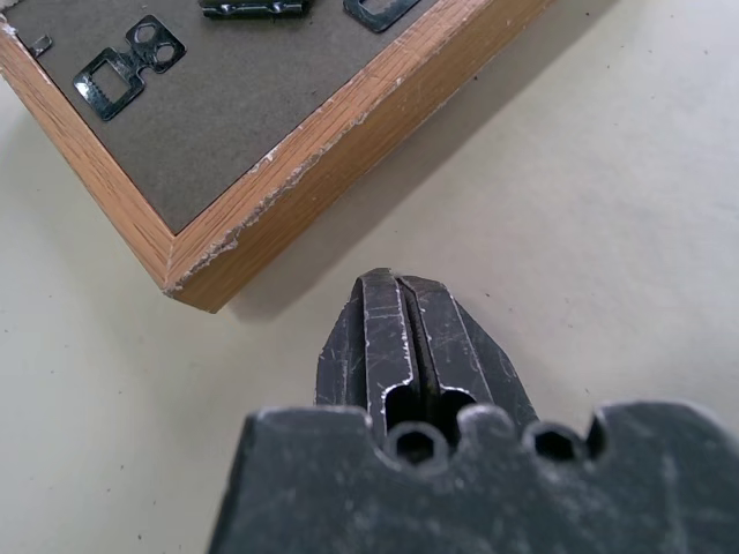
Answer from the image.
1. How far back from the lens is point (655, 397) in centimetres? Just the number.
9.4
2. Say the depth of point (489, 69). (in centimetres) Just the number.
12.5
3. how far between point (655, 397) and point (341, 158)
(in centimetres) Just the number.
8.5
